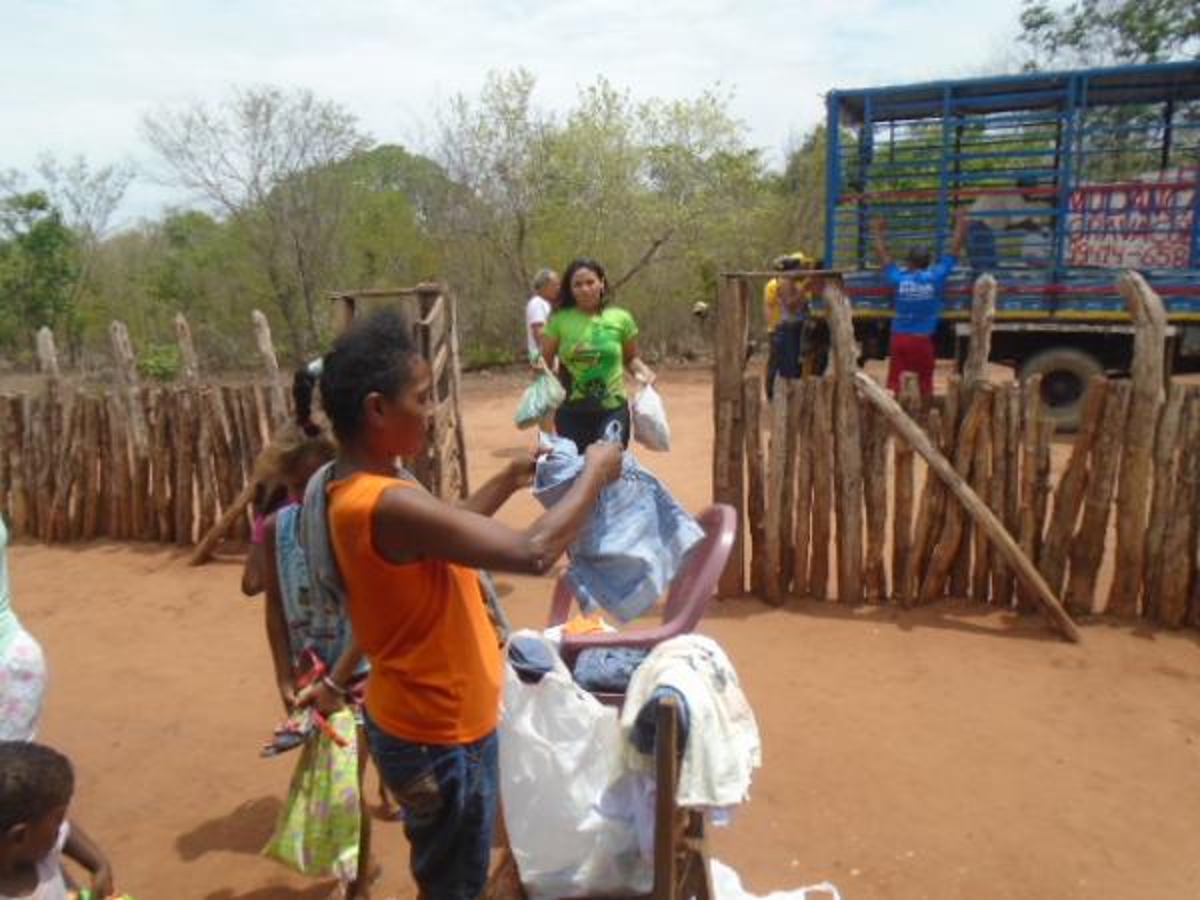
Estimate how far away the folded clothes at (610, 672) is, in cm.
227.7
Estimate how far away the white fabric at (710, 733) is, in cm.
185.7
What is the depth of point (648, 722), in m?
1.855
